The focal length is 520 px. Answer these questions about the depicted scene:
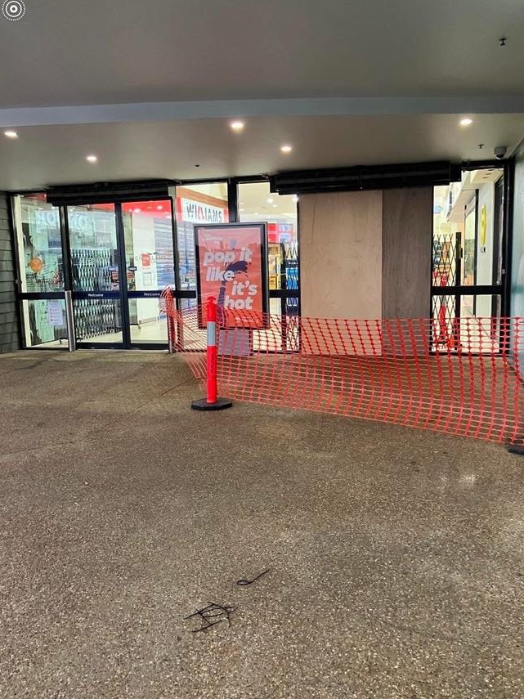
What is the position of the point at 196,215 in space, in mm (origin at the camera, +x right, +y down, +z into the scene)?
(-1148, -2354, 9128)

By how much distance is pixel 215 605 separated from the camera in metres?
2.22

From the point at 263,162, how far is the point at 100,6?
416 centimetres

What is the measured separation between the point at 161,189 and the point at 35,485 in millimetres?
6350

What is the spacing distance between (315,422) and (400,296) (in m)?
4.06

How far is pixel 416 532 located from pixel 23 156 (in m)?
6.68

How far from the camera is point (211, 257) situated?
8.30 meters

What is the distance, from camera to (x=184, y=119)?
535cm

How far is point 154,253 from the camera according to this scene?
369 inches

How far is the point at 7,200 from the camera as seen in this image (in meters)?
9.65

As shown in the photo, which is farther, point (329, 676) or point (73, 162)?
point (73, 162)

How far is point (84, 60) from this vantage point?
4.27 m

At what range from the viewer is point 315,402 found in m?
5.57

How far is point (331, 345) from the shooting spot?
8.24 m

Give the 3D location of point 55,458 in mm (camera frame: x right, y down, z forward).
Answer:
(-1606, 844, 4039)

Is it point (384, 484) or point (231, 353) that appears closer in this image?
point (384, 484)

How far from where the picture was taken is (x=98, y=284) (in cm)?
963

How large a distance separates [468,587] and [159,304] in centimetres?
789

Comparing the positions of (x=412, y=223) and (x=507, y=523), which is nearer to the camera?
(x=507, y=523)

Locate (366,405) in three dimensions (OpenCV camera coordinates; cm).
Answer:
(109, 58, 540)

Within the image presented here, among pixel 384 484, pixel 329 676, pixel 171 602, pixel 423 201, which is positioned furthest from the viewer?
pixel 423 201

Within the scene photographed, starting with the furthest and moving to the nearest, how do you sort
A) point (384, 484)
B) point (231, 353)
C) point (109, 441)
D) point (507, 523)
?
1. point (231, 353)
2. point (109, 441)
3. point (384, 484)
4. point (507, 523)

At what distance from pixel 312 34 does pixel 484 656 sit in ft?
13.1
